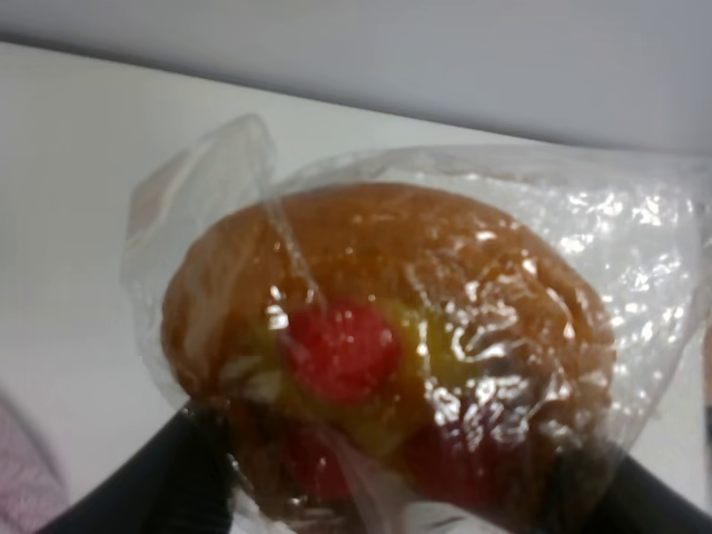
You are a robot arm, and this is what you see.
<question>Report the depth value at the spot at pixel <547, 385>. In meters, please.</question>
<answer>It's roughly 0.100 m from the lens.</answer>
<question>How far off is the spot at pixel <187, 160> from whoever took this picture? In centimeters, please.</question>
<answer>About 27.8 cm from the camera.</answer>
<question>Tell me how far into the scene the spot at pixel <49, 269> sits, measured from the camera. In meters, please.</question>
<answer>Its depth is about 0.254 m.</answer>
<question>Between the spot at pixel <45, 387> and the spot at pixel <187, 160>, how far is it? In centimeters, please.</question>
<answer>Roughly 10.2 cm.</answer>
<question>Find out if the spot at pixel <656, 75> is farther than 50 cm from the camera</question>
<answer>No</answer>
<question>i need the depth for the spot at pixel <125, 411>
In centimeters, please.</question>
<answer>I'd estimate 25.1 cm.</answer>
